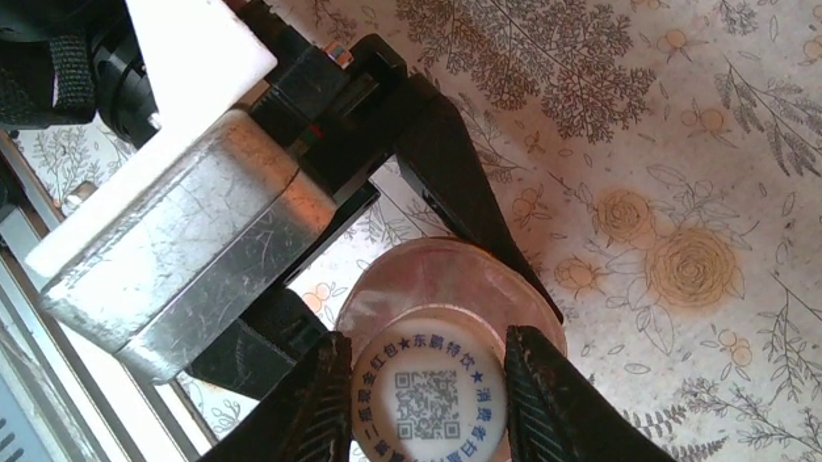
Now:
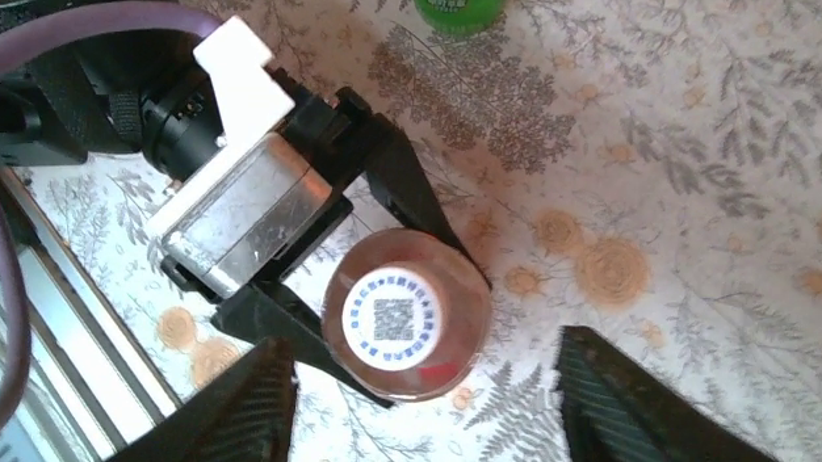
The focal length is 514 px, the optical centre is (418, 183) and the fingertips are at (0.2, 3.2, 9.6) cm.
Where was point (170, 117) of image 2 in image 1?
[129, 71]
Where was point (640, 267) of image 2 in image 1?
[728, 265]
